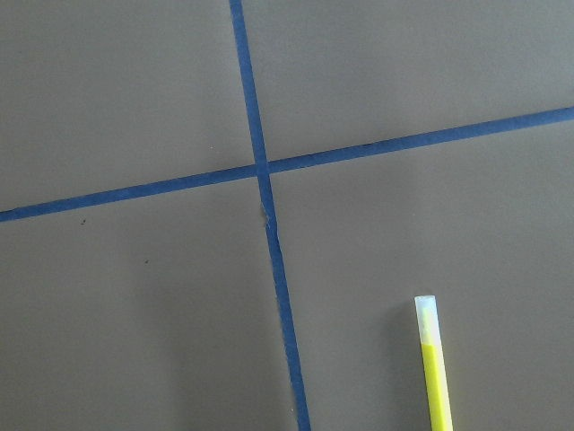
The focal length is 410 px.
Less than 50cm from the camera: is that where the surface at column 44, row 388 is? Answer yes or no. Yes.
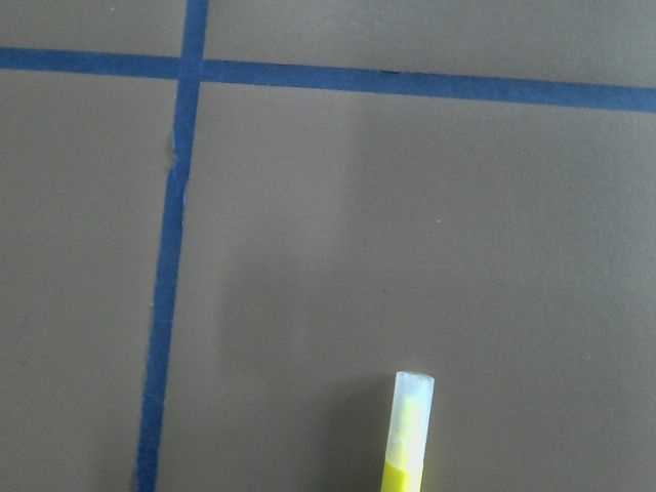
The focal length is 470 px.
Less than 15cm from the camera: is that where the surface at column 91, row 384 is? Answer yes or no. No.
